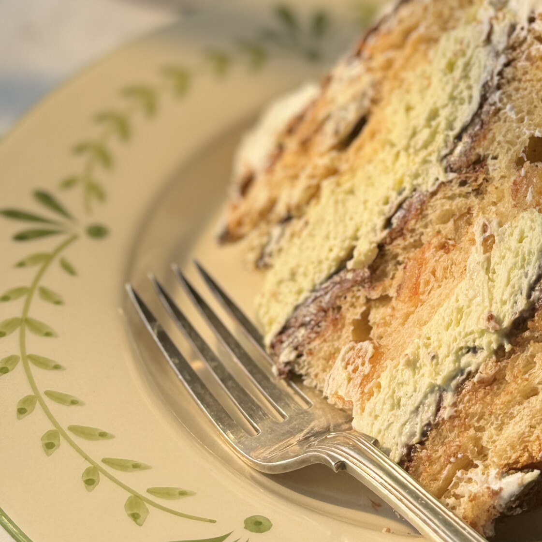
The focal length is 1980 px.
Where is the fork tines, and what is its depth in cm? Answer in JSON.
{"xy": [220, 358], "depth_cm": 38.7}
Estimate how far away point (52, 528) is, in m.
0.335
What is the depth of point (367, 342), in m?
0.379
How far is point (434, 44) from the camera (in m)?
0.409
